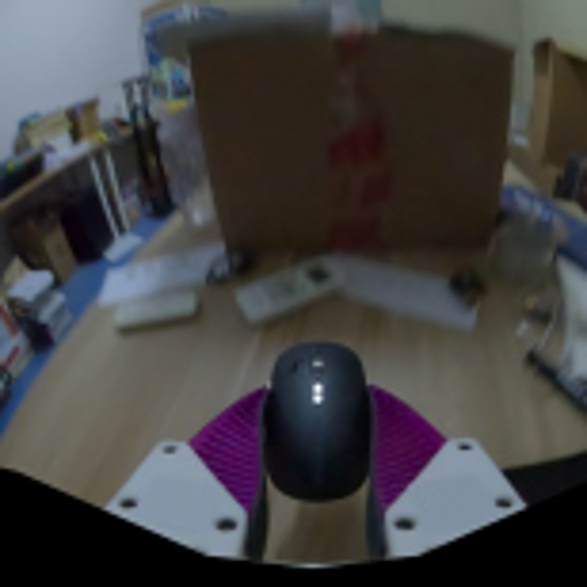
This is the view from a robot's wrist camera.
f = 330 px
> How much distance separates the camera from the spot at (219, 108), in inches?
13.9 inches
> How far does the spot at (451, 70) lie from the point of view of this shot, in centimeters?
28.9 centimeters
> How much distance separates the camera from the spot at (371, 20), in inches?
11.0 inches
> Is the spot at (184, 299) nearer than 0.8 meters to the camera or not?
yes
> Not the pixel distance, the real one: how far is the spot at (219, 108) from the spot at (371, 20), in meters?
0.214 meters
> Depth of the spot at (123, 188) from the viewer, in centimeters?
248.9 centimeters
